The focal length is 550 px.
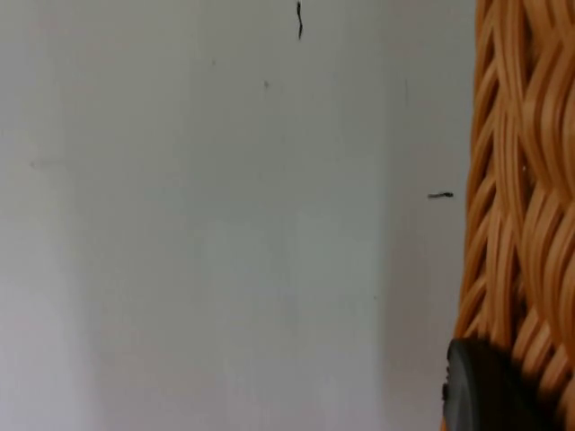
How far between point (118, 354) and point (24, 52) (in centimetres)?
11.7

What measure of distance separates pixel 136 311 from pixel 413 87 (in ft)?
0.502

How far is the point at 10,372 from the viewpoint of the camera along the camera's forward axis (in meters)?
0.208

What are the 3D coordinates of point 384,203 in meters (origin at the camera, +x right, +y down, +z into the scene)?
(0.043, -0.010, 0.252)

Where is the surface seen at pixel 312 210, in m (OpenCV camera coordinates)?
(0.009, -0.006, 0.240)

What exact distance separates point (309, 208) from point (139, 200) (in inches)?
2.81

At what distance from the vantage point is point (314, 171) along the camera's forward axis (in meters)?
0.237

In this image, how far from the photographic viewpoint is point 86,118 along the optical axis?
20.2 centimetres

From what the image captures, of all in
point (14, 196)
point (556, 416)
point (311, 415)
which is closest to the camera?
point (556, 416)

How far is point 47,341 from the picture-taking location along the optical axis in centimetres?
21.0

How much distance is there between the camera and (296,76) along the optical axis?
0.745ft

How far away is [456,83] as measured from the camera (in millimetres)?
254

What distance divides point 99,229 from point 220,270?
0.051 meters

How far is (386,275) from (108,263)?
4.92 inches

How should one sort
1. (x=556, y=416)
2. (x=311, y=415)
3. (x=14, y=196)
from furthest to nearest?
(x=311, y=415), (x=14, y=196), (x=556, y=416)

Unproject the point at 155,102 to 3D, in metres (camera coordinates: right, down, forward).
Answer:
(-0.051, -0.046, 0.209)

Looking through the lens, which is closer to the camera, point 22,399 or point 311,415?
point 22,399

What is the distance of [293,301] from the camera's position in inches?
9.67

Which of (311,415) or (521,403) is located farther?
(311,415)

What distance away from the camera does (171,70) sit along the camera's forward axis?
209 millimetres

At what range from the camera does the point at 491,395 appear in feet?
0.377

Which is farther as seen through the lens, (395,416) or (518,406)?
(395,416)
